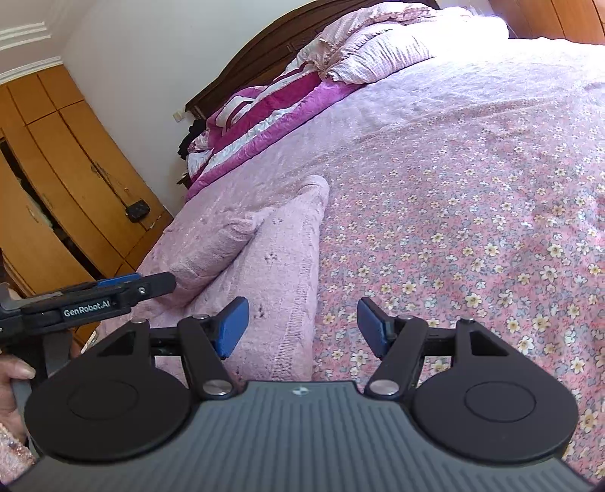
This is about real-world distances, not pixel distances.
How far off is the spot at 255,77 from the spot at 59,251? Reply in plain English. Straight line: 6.4 feet.
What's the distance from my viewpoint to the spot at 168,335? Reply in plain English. Around 0.3 feet.
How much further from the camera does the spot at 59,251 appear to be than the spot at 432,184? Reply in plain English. 3.9 feet, approximately.
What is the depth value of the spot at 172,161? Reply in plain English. Its depth is about 8.0 feet.
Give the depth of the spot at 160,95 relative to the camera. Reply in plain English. Its depth is about 6.8 feet.
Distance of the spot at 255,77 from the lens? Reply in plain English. Looks like 6.3 feet.
